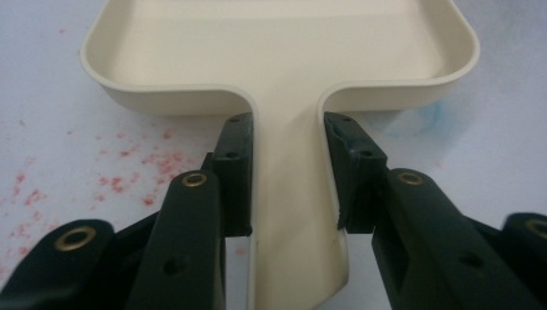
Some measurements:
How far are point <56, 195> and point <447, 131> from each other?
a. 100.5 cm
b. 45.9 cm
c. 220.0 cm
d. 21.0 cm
d
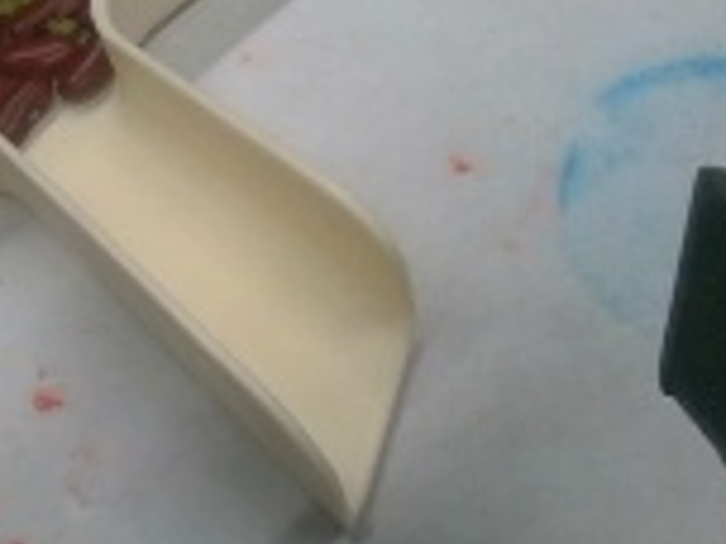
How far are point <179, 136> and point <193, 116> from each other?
0.8 cm
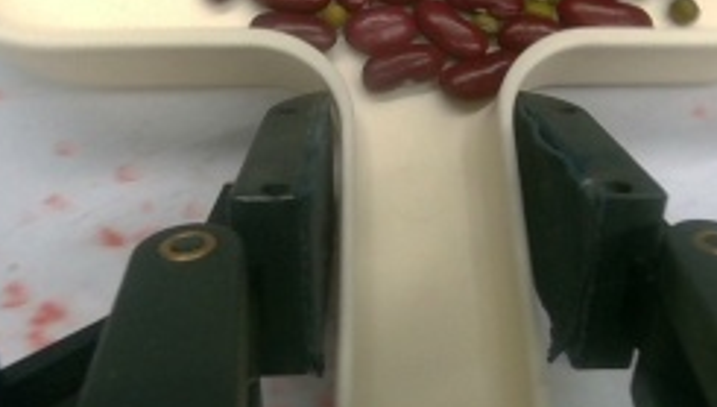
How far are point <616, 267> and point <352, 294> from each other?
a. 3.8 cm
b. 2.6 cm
a
